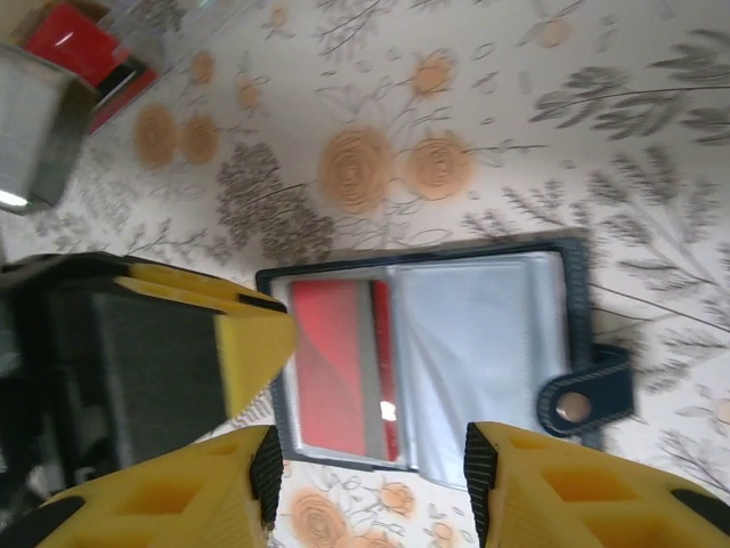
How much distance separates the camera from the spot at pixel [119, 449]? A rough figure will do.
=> 132mm
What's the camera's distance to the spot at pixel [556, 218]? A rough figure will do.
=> 171mm
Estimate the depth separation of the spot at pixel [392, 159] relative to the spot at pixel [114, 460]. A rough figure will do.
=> 67mm
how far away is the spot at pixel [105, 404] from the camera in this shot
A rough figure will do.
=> 131mm
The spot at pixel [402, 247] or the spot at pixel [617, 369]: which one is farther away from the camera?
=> the spot at pixel [402, 247]
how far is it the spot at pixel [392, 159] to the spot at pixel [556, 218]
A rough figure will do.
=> 75mm
